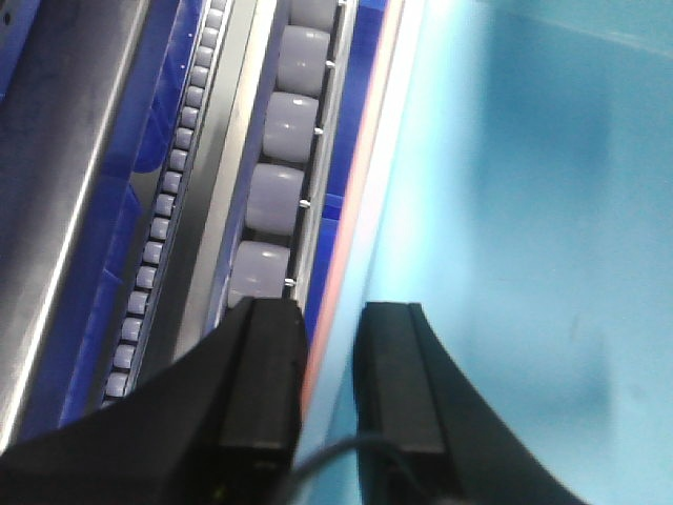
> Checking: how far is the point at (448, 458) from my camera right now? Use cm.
6.8 cm
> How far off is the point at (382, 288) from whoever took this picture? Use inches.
8.4 in
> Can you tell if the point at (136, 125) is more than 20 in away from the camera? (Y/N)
N
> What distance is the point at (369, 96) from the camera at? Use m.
0.121 m
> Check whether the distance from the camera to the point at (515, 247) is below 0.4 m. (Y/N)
Y
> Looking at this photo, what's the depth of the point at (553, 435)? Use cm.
20.5 cm
